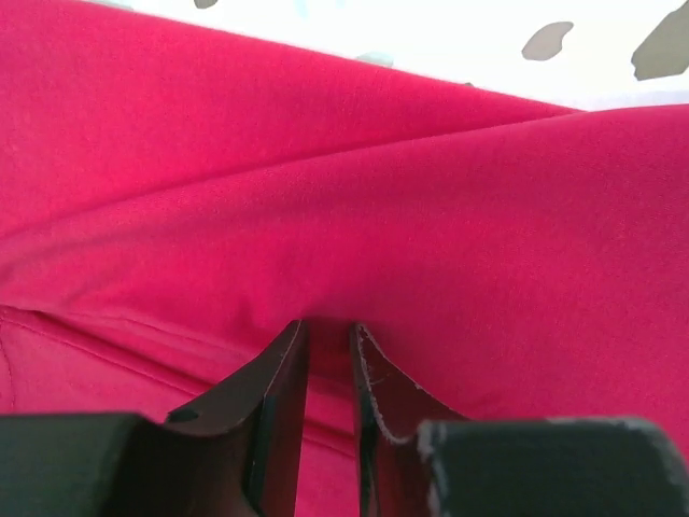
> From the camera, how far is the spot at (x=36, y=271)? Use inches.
About 6.6 inches from the camera.
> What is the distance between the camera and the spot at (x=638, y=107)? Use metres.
0.116 metres.
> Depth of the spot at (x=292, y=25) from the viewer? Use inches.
5.3 inches.
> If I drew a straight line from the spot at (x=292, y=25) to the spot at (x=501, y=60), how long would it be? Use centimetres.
Estimated: 6.6 centimetres.
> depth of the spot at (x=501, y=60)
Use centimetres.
I'd estimate 12.3 centimetres.
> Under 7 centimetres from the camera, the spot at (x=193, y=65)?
No.
